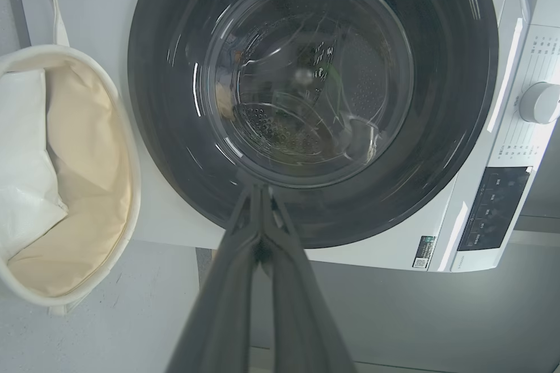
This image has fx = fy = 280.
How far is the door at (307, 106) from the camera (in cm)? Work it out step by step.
Actual span ≈ 48.6 cm
Opposite edges: (134, 106), (488, 106)
Apparent span = 488 - 134 = 354 px
Depth = focal length × actual span / apparent span = 280 × 48.6 / 354 = 38.4 cm
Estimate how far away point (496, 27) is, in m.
0.33
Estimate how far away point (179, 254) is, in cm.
116.6
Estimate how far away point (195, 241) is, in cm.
52.9
